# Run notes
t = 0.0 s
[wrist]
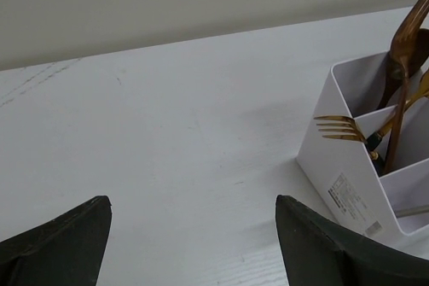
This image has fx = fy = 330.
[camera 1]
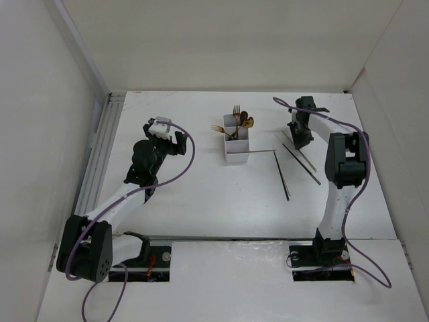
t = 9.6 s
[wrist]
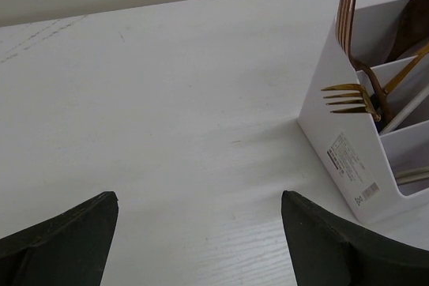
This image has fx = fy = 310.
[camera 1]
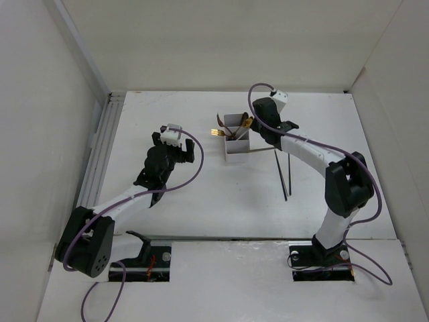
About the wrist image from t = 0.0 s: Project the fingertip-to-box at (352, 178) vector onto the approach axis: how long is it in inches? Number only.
4.0
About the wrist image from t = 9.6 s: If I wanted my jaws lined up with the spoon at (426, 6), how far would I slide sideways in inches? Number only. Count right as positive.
7.4
